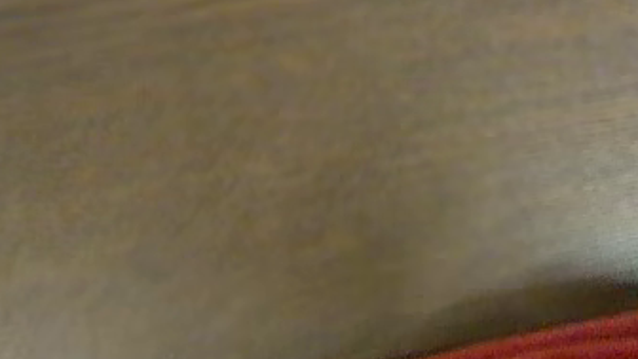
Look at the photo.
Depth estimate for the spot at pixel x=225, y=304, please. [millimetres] It's about 223 millimeters away.
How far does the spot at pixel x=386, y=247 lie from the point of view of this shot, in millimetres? 229 millimeters from the camera.
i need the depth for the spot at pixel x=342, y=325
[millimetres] Around 226 millimeters.
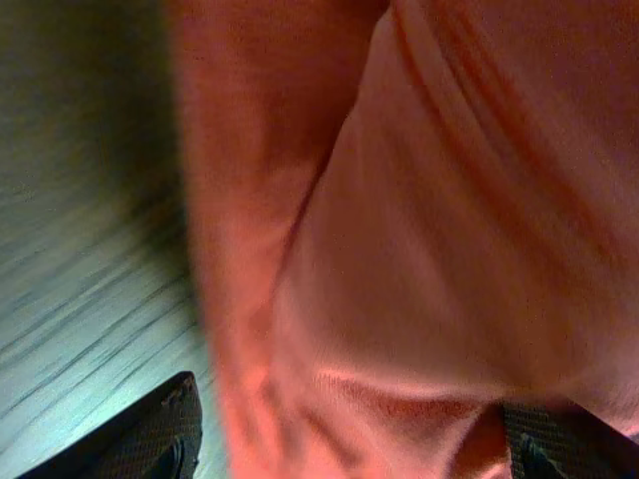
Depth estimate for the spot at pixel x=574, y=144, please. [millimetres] It's about 80 millimeters away.
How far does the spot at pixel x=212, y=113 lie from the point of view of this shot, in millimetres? 89 millimeters from the camera.
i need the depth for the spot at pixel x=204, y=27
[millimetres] Around 82 millimeters.
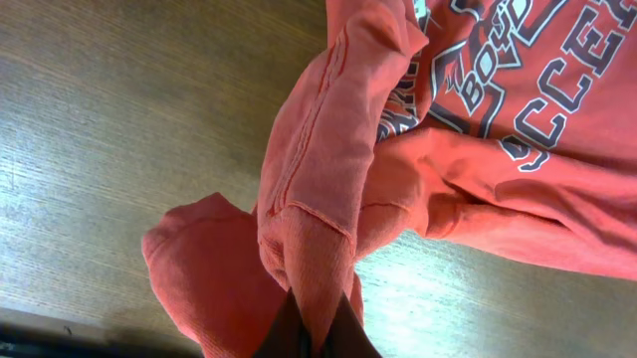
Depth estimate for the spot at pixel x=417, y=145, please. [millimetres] It's about 236 millimeters away.
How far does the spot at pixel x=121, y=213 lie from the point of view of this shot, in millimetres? 246 millimeters from the camera.
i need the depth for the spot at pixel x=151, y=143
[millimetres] Around 233 millimeters.
